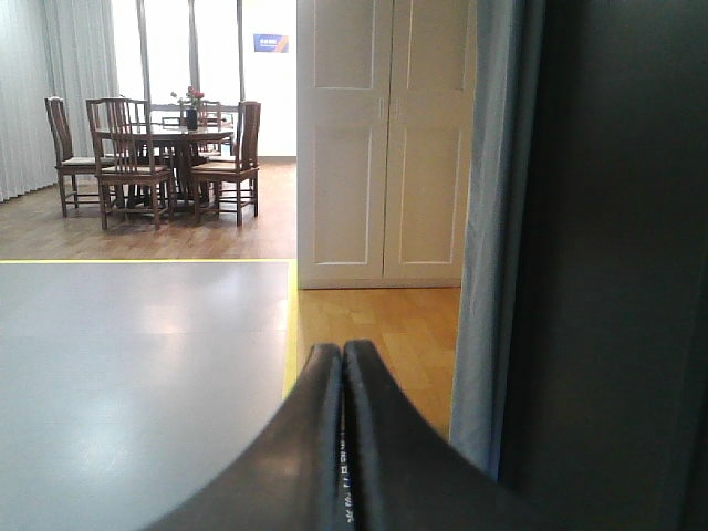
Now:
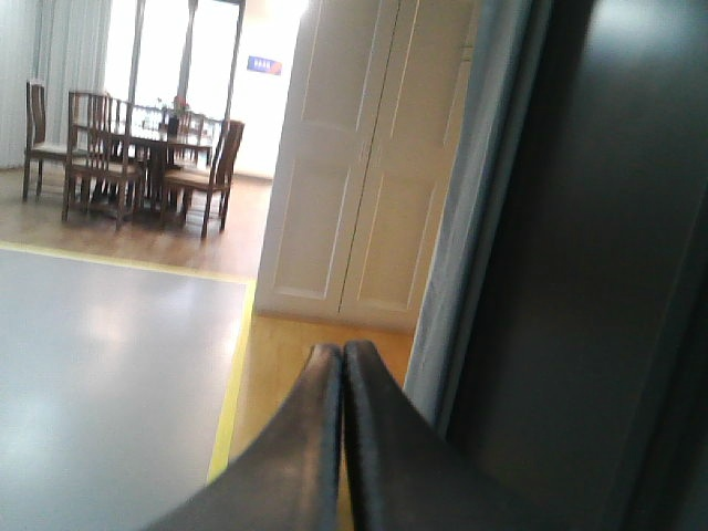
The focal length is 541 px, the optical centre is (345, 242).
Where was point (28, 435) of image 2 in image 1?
[103, 433]
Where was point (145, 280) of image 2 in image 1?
[190, 273]
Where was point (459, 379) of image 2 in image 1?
[512, 320]
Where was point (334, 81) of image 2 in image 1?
[341, 41]
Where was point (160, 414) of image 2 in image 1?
[225, 397]
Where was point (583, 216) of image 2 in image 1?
[621, 126]
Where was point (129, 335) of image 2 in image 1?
[184, 327]
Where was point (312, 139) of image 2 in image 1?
[328, 106]
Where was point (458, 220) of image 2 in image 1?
[488, 157]
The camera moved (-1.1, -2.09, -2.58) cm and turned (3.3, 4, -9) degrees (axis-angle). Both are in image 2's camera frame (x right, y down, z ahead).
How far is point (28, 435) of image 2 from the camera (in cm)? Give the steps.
In image 1: (103, 433)
Lens distortion: small
With the camera's turn undone = (103, 433) rotated by (-3.3, -4, 9) degrees = (19, 430)
Shift in x = 19 - 28 = -9 px, too small to triangulate
Depth: about 168.6 cm
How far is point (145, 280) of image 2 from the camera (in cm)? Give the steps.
In image 1: (190, 273)
Lens distortion: small
With the camera's turn undone = (190, 273) rotated by (-3.3, -4, 9) degrees = (142, 277)
Shift in x = 142 - 145 = -3 px, too small to triangulate
Depth: about 314.8 cm
